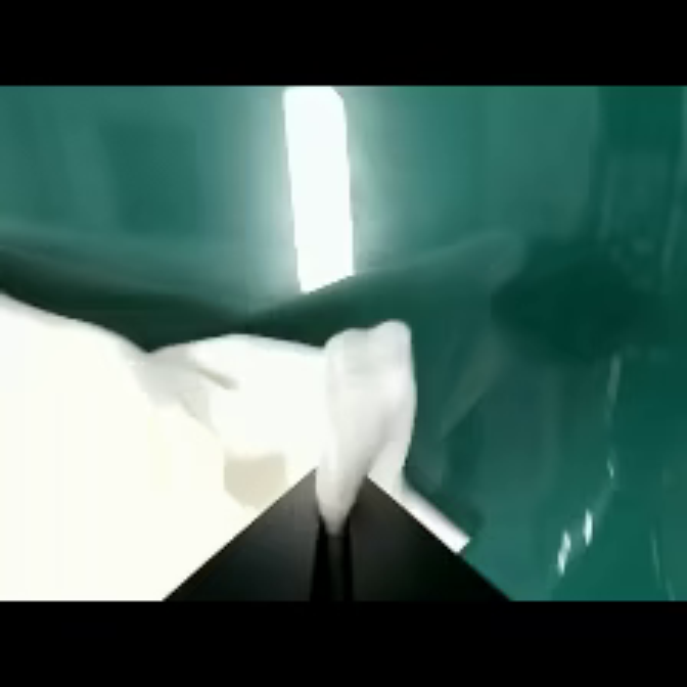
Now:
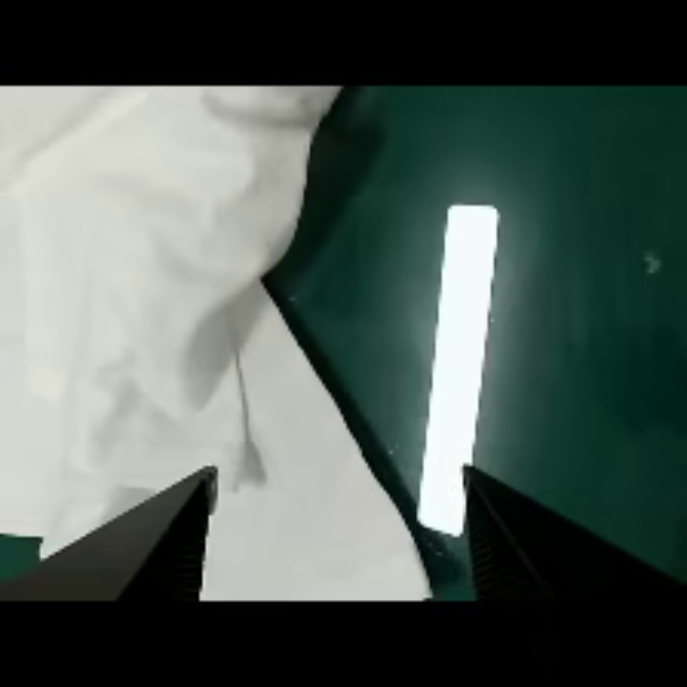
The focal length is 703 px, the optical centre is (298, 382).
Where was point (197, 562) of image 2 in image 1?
on the gripper
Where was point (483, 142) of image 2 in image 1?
out of view
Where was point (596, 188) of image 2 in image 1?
out of view
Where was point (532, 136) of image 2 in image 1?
out of view
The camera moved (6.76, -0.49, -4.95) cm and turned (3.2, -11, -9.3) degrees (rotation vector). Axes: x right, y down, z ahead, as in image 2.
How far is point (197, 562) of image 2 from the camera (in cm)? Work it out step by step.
Same point in image 1: it moves with the camera, so can't triangulate
Estimated depth ≈ 15.5 cm
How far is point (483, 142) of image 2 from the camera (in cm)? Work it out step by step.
Same point in image 1: out of view, so can't triangulate
Estimated depth ≈ 24.8 cm
